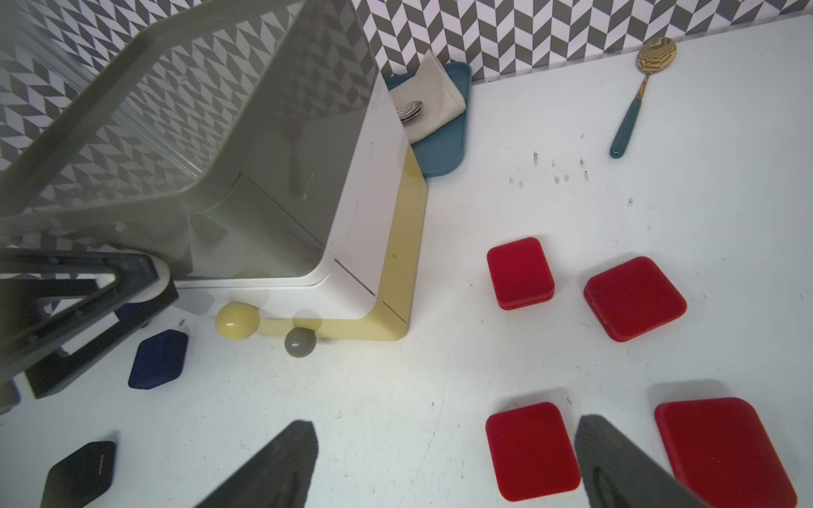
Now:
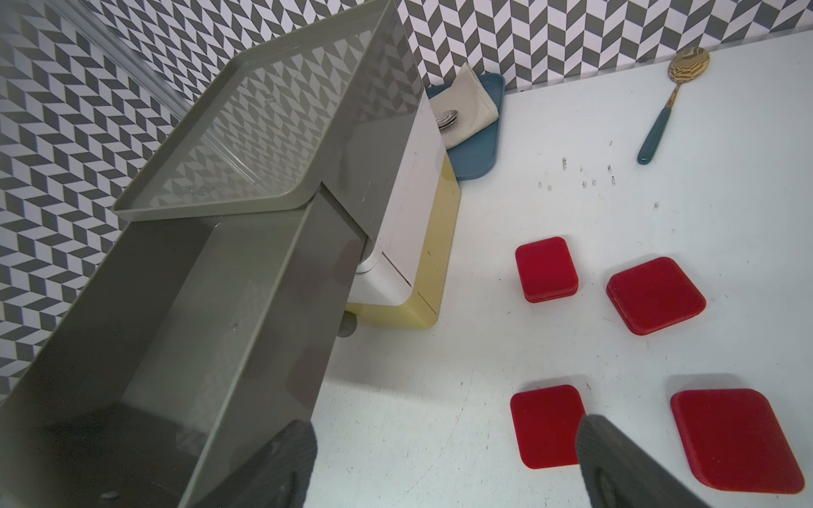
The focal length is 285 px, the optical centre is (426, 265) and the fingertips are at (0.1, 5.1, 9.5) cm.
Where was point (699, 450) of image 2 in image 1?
[687, 467]
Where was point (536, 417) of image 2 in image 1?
[514, 441]
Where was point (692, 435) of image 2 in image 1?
[678, 451]
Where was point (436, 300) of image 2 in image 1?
[406, 309]
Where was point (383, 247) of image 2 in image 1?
[335, 253]
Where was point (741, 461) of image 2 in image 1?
[730, 477]
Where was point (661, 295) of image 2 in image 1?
[640, 297]
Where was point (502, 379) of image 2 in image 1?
[477, 396]
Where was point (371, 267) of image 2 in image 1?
[324, 276]
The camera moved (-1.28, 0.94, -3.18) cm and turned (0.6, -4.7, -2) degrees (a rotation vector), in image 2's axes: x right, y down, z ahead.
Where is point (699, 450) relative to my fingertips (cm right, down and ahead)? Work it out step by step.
In image 1: (687, 467)
Lens distortion: small
Corrected for the turn = (687, 467) rotated by (-0.6, 4.7, 2) degrees = (728, 499)
Shift in y = 499 − 450 = 49 px
Pixels from centre = 499 − 265 = 234 px
Depth = (focal length × move down − pixels from centre × move ahead) / shift = (285 × 0.94 − 234 × (-3.18)) / 49 = (267.9 − (-744.12)) / 49 = 1012.02 / 49 = 20.7 cm
Right of the camera ≈ 19.9 cm
Down from the camera ≈ 12.6 cm
Offset = (right, down, depth) − fingertips = (19.9, 12.6, 20.7) − (0.1, 5.1, 9.5) = (19.8, 7.5, 11.2) cm
If I closed now, would that point be between the fingertips? no
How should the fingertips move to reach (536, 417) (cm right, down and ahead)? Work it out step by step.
In image 1: (514, 441)
Lens distortion: small
Corrected for the turn = (514, 441) rotated by (-0.6, 4.7, 2) degrees = (534, 454)
Shift in y = 454 − 417 = 37 px
Pixels from centre = 454 − 265 = 189 px
Depth = (focal length × move down − pixels from centre × move ahead) / shift = (285 × 0.94 − 189 × (-3.18)) / 37 = (267.9 − (-601.02)) / 37 = 868.92 / 37 = 23.5 cm
Right of the camera ≈ 9.0 cm
Down from the camera ≈ 11.7 cm
Offset = (right, down, depth) − fingertips = (9.0, 11.7, 23.5) − (0.1, 5.1, 9.5) = (8.9, 6.6, 14.0) cm
If I closed now, would that point be between the fingertips? no
